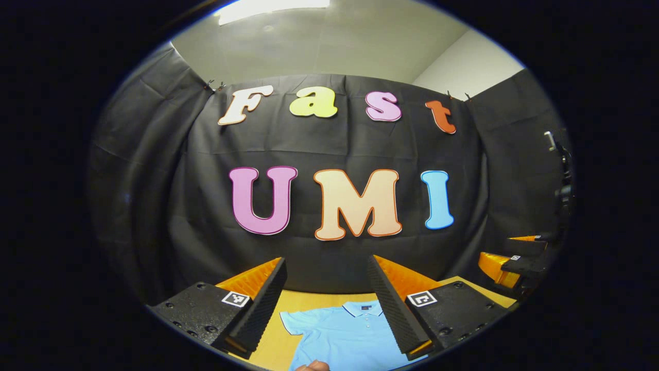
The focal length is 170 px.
* **range to point x=347, y=298 (mm):** 537
* **point x=380, y=287 depth value (mm):** 100
* **depth to point x=411, y=136 (mm):** 663
* **point x=299, y=141 distance from viewpoint (mm):** 669
* **point x=206, y=260 camera depth (mm):** 553
* **point x=350, y=293 distance to camera (mm):** 568
* **point x=395, y=167 depth (mm):** 629
